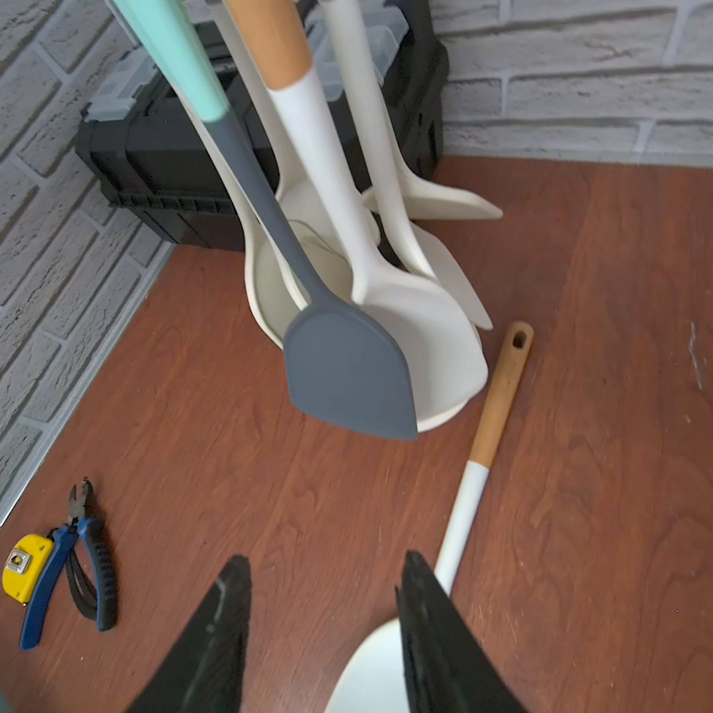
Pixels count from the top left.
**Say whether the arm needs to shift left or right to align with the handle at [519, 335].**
right

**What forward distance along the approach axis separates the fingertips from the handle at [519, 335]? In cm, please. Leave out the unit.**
26.6

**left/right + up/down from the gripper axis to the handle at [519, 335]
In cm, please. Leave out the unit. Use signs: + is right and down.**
(17.1, 6.2)

